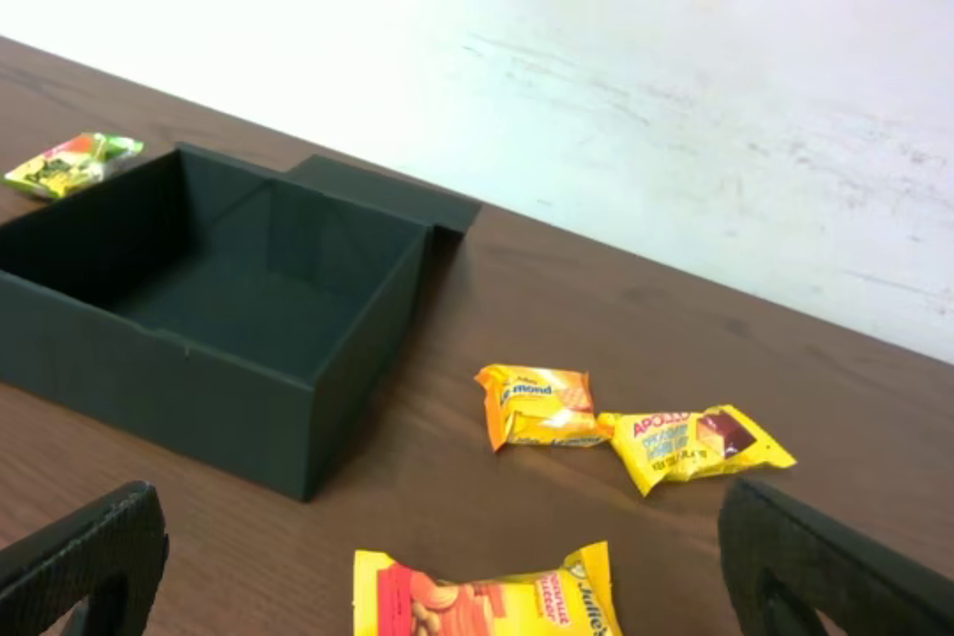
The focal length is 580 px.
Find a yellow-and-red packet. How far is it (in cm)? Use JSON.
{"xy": [546, 603], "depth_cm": 23.4}
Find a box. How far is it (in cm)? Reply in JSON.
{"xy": [188, 301], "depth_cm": 39.5}
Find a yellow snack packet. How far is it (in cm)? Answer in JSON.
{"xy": [679, 447], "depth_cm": 33.9}
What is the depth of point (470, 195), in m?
0.67
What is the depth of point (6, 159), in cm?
50.9
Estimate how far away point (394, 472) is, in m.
0.31
